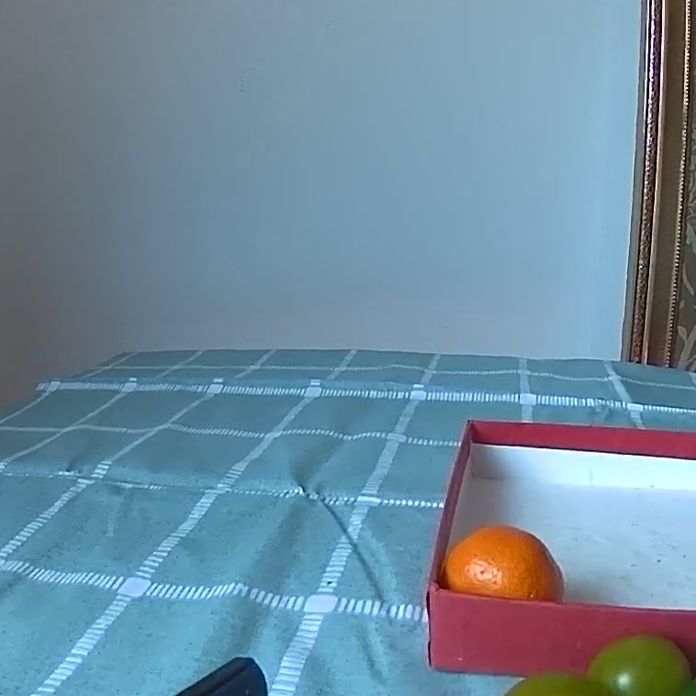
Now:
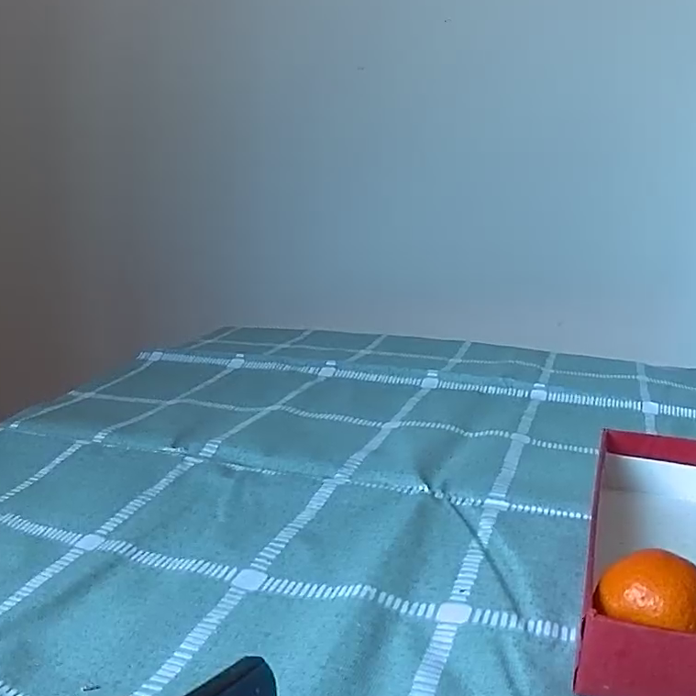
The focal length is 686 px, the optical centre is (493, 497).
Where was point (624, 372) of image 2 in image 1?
[505, 368]
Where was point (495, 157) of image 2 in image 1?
[376, 166]
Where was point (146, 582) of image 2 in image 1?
[41, 597]
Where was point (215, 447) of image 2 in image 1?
[105, 467]
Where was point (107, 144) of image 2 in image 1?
[3, 179]
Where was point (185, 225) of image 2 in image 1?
[80, 254]
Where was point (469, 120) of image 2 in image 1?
[349, 132]
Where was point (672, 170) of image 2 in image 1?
[551, 166]
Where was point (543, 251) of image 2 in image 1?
[427, 256]
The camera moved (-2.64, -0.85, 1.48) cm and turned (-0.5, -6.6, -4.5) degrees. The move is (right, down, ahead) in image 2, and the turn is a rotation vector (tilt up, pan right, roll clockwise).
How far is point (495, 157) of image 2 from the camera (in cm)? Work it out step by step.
Match in image 1: (376, 166)
Lens distortion: too large to triangulate
Estimated depth ≈ 80.4 cm
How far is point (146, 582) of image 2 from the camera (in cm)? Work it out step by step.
Match in image 1: (41, 597)
Lens distortion: too large to triangulate
Estimated depth ≈ 26.0 cm
